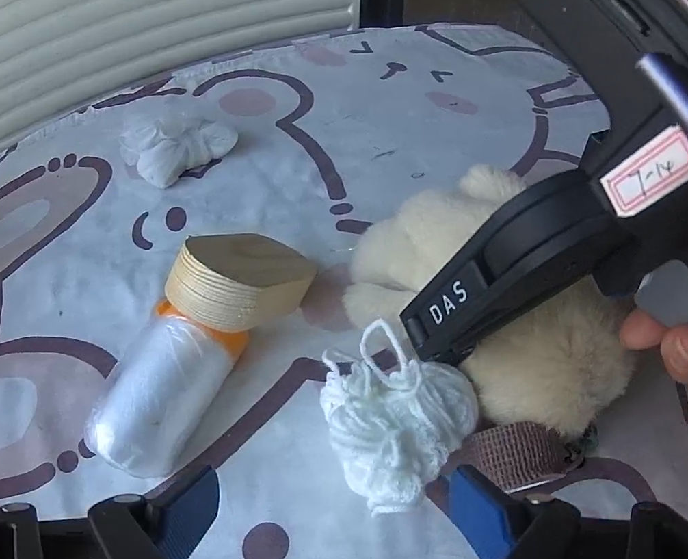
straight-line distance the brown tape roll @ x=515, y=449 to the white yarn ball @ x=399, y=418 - 5 centimetres
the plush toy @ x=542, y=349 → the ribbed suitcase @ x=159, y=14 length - 43 centimetres
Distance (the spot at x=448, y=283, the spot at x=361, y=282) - 11 centimetres
